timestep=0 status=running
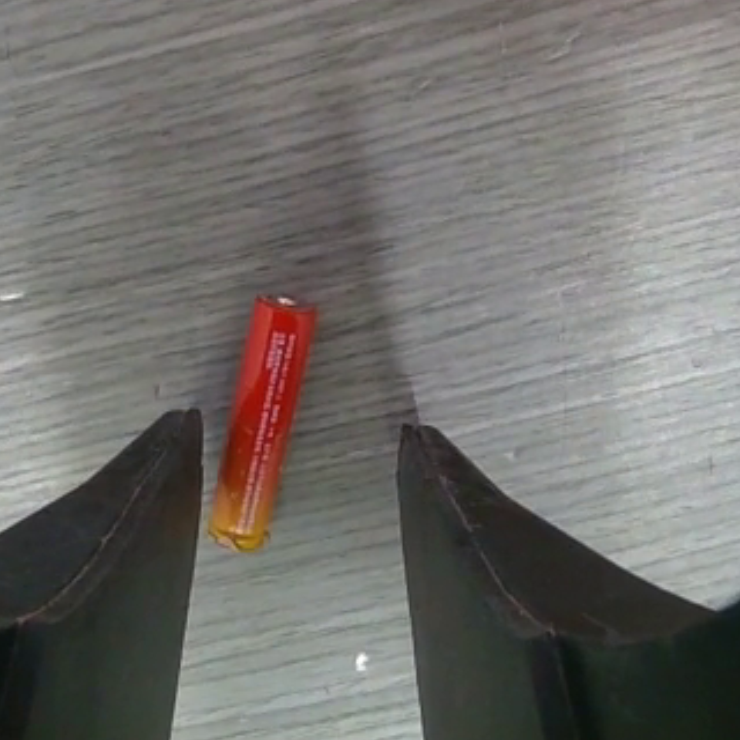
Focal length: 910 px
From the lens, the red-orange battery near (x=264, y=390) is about 14.4 centimeters away.
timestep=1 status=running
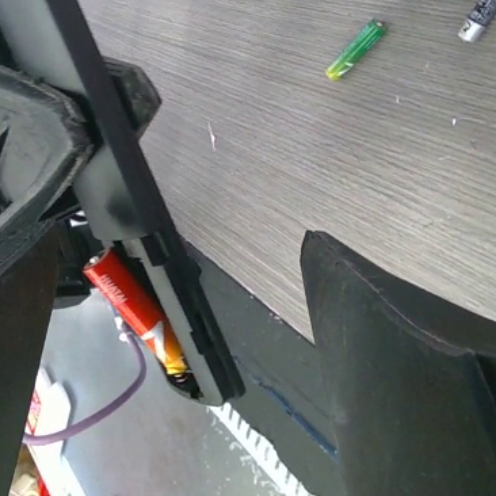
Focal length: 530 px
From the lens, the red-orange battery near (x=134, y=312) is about 15.6 centimeters away.
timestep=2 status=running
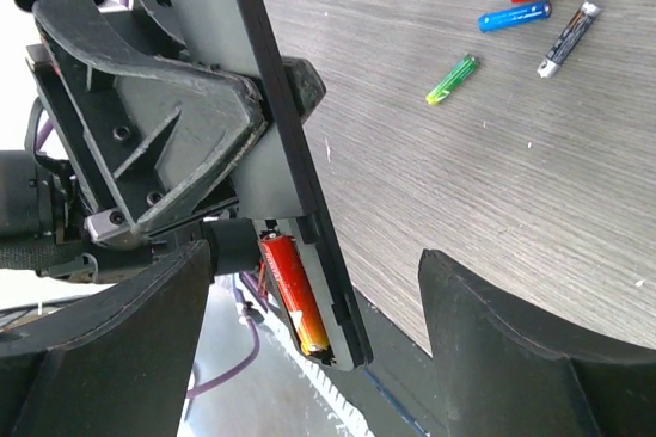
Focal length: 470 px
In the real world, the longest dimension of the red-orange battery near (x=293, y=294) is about 4.5 centimeters.
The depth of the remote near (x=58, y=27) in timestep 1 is 13.1 centimeters.
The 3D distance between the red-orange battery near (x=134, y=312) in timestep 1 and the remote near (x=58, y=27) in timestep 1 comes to 8.3 centimeters.
